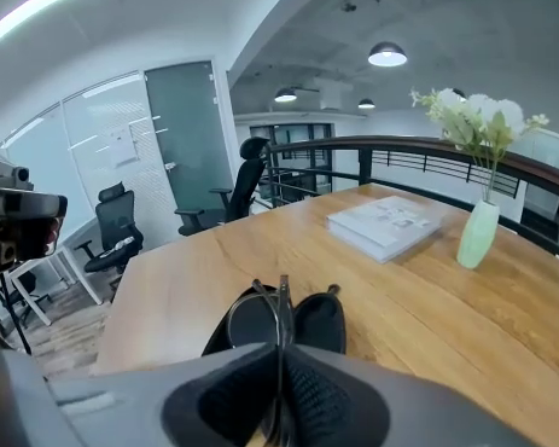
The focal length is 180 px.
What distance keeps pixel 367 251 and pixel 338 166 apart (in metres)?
7.19

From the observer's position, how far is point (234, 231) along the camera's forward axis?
1.667 ft

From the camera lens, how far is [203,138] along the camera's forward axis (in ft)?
7.74

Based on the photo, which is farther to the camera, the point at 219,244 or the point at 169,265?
the point at 219,244

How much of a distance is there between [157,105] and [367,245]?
2866mm

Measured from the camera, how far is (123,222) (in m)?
1.59

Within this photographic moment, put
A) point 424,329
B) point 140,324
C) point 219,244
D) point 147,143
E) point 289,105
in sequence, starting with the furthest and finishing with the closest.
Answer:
point 289,105, point 147,143, point 219,244, point 140,324, point 424,329

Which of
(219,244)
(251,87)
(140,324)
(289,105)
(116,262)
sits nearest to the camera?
(140,324)

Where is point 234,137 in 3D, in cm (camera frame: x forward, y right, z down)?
(246.8, -61.8, -122.2)

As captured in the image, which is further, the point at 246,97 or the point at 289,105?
the point at 289,105

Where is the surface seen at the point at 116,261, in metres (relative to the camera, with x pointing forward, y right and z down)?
(1.312, -1.492, 0.287)

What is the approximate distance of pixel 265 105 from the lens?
463.3cm

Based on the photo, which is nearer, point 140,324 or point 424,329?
point 424,329

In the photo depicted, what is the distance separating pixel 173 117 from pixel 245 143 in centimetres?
172.5

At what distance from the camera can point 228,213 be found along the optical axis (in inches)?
53.84

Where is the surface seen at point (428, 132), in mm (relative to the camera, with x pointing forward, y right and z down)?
(4197, 4166, -2777)

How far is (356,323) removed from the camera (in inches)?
8.01

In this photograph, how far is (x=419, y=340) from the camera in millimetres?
161

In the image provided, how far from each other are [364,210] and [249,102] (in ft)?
17.07

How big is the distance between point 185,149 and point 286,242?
8.248 feet

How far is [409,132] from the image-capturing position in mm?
4707

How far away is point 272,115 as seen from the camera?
488.3 cm

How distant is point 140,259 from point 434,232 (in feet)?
2.59
